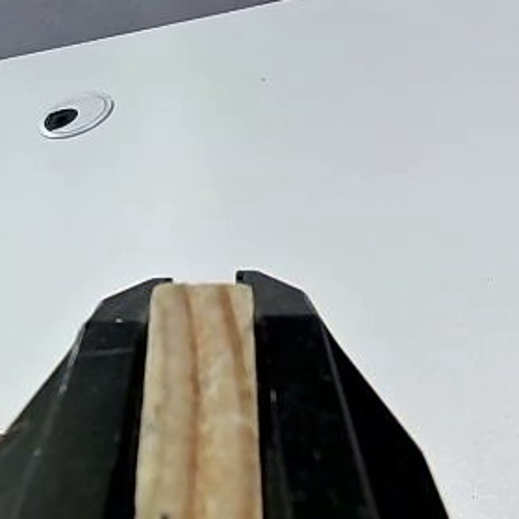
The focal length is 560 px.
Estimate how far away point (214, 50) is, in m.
0.382
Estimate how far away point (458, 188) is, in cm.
24.9
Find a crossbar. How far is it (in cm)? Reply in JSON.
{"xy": [193, 456], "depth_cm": 6.0}
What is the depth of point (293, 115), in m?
0.314
